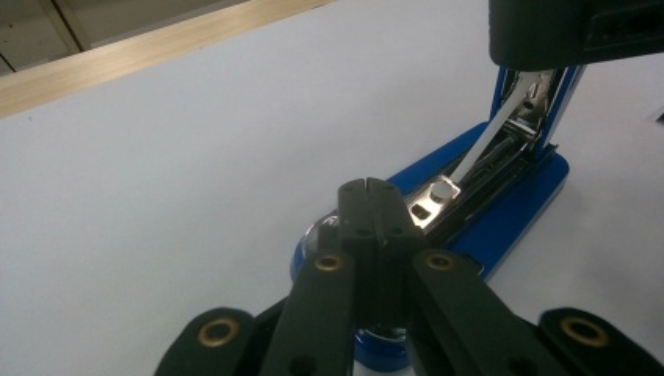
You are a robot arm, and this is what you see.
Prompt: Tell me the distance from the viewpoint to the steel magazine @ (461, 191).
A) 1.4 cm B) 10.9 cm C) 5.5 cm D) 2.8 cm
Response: B

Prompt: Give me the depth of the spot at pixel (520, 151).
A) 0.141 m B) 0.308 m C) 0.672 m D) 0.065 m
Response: A

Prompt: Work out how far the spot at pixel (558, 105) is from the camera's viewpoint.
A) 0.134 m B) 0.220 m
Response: A

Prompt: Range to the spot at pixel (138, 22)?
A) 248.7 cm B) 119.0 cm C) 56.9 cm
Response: B

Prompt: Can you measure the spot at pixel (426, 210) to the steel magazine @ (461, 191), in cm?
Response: 1.7 cm

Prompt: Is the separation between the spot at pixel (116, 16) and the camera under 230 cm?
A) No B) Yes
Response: B

